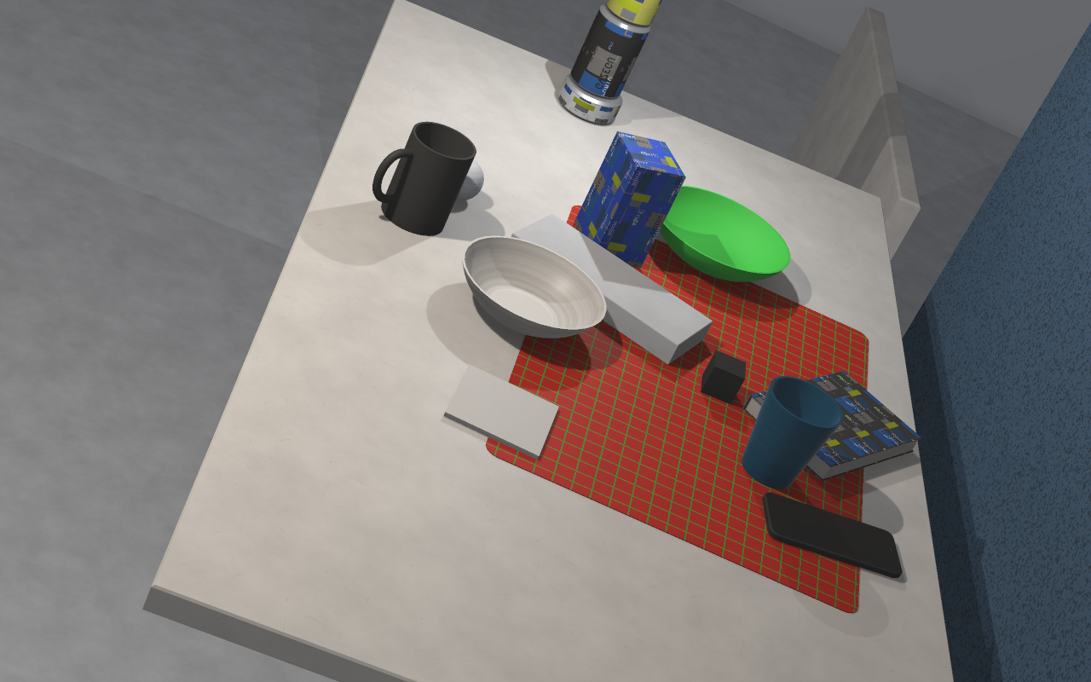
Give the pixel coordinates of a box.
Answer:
(626, 292)

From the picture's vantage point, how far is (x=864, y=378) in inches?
93.92

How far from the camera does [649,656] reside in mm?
1780

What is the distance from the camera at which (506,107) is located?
2615 millimetres

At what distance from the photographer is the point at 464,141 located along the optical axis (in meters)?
2.249

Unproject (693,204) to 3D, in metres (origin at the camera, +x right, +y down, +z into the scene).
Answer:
(0.189, -0.175, 2.529)

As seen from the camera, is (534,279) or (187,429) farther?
(187,429)

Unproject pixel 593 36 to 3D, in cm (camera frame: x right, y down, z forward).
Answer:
(6.4, -40.7, 264.1)

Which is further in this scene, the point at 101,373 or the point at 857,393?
the point at 101,373

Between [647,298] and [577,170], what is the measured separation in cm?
33.3

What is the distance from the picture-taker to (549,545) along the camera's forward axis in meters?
1.858

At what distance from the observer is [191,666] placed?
8.561ft

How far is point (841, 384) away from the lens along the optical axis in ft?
7.552

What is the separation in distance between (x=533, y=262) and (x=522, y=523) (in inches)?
17.72

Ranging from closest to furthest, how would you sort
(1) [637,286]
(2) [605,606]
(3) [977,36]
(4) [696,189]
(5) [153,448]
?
(2) [605,606] < (1) [637,286] < (4) [696,189] < (5) [153,448] < (3) [977,36]

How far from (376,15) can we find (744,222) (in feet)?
7.212

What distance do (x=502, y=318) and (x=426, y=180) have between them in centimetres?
20.1

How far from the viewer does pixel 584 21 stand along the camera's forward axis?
16.501ft

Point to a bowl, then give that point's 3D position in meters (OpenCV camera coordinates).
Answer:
(531, 287), at (-0.016, -0.060, 2.228)
